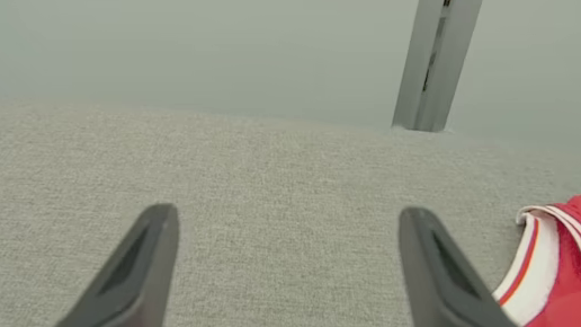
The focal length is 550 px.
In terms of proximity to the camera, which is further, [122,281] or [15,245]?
[15,245]

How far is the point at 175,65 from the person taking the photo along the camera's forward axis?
29.45 inches

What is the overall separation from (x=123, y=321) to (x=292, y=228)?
237mm

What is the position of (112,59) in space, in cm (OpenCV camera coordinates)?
(-24.3, -14.2, 74.2)

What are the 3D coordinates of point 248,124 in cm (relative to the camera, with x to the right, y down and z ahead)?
(-3.4, -3.1, 44.3)

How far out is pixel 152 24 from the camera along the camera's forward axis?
72.0cm

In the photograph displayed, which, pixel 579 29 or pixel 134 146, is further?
pixel 579 29

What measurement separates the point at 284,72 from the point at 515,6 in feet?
0.998

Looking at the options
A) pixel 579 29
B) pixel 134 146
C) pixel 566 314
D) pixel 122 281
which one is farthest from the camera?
pixel 579 29

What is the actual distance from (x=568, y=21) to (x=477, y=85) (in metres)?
0.132

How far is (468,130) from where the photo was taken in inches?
31.37

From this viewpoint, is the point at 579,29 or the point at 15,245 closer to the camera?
the point at 15,245

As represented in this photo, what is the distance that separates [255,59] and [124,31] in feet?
0.578

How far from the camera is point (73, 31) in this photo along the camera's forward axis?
72.3 centimetres

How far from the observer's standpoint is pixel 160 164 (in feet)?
1.197

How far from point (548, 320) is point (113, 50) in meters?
0.640

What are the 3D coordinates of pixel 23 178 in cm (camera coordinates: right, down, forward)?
(-16.7, 0.9, 33.4)

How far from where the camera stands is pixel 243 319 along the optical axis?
24.8 cm

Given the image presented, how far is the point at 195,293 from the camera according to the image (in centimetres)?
25.9

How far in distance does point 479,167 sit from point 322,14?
0.375 meters

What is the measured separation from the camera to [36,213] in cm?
30.2

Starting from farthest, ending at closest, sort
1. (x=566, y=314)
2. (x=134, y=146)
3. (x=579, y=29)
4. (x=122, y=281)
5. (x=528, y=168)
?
(x=579, y=29) > (x=528, y=168) > (x=134, y=146) > (x=566, y=314) > (x=122, y=281)

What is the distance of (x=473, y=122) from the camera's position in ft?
2.590
